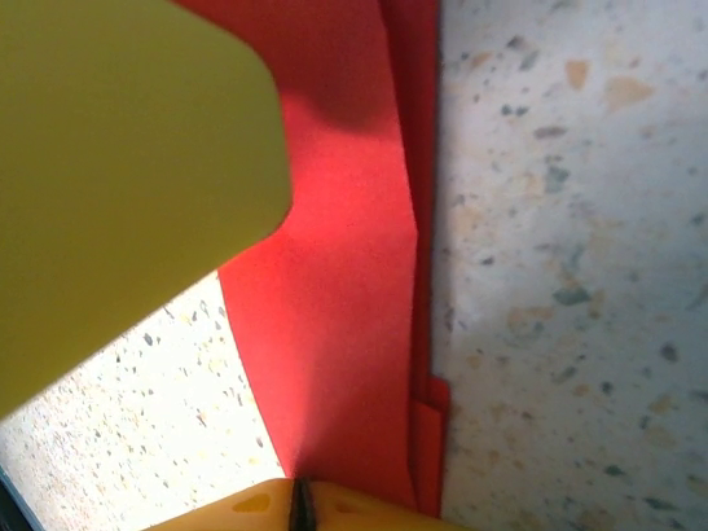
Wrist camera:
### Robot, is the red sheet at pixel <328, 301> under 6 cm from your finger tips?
yes

